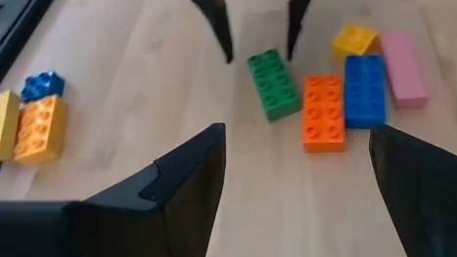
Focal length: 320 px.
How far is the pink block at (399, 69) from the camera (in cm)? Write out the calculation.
Real span ≈ 2.7 cm
Endpoints: (387, 73), (417, 65)
Span in the image = √((417 - 387)² + (73 - 65)²) = 31 px
Distance from the camera = focal length · real span / span in the image = 320 · 2.7 / 31 = 27.9 cm
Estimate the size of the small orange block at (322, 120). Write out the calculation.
Real span ≈ 6.5 cm
Endpoints: (321, 77), (324, 152)
Span in the image = √((324 - 321)² + (152 - 77)²) = 75 px
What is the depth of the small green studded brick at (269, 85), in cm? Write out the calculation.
Real span ≈ 3.1 cm
Endpoints: (258, 90), (290, 77)
Span in the image = √((290 - 258)² + (90 - 77)²) = 35 px
Distance from the camera = focal length · real span / span in the image = 320 · 3.1 / 35 = 28.3 cm
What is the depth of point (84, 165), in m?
0.292
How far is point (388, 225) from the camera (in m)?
0.217
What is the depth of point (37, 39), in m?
0.419
